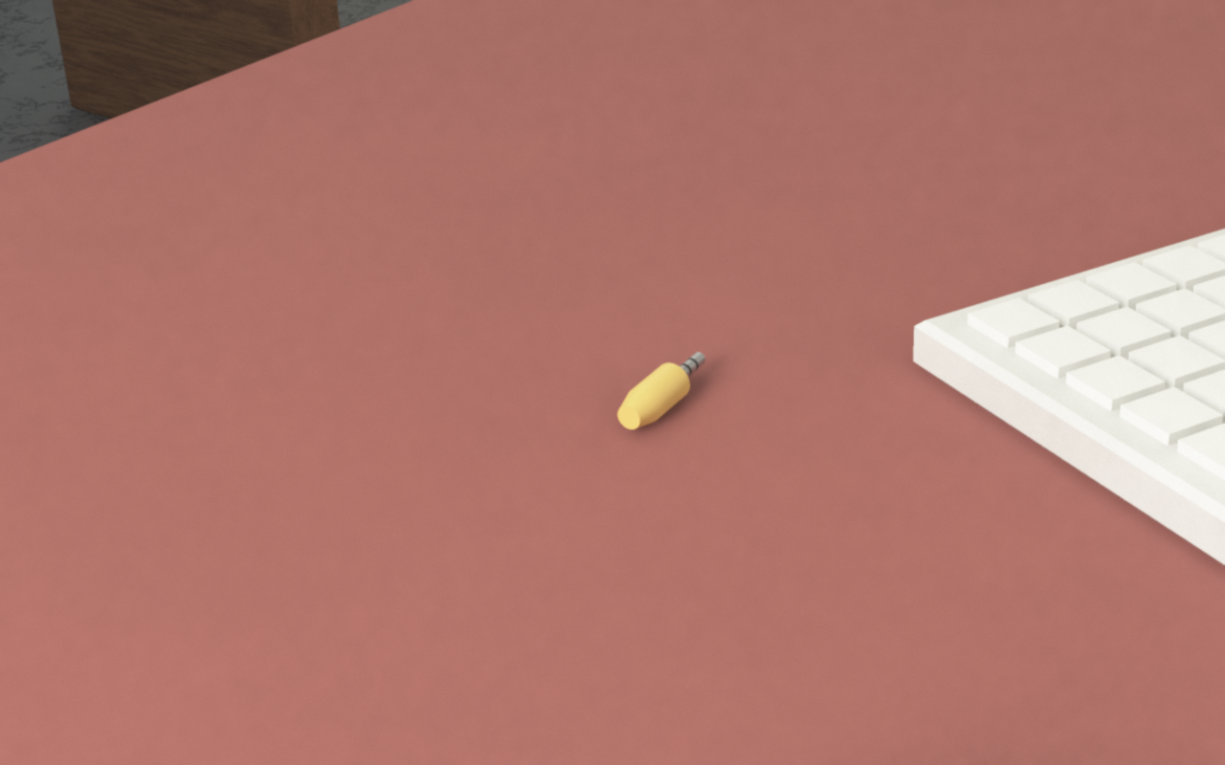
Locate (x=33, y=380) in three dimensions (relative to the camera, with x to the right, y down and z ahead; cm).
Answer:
(-15.4, -0.1, 54.3)

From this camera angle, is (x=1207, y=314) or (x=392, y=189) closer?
(x=1207, y=314)

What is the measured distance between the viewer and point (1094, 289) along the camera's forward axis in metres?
0.524

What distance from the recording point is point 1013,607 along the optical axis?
43.1 centimetres

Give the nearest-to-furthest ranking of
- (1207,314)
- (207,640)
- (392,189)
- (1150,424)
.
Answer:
(207,640)
(1150,424)
(1207,314)
(392,189)

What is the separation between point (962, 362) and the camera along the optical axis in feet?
1.661

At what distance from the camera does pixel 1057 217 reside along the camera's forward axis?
1.987 ft

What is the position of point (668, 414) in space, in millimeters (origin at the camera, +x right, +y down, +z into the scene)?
(14, 8, 511)

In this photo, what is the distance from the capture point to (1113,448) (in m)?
0.462

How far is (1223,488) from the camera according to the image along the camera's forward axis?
443mm

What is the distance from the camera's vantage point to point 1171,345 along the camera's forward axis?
0.495 meters

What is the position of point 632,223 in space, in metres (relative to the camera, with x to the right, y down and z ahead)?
(0.006, -0.048, 0.616)

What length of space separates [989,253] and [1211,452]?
0.147 meters

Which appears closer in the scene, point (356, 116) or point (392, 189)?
point (392, 189)

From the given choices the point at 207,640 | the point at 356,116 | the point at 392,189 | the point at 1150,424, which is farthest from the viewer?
the point at 356,116

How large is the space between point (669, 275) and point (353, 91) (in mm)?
196

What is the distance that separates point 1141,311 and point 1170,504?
8.0 cm

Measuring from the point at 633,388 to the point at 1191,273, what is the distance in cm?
15.0

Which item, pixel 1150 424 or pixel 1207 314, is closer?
pixel 1150 424

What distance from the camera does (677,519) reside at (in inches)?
18.41

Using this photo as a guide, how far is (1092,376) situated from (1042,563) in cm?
5.9

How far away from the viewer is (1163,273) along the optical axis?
0.533 m

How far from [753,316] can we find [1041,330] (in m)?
0.084
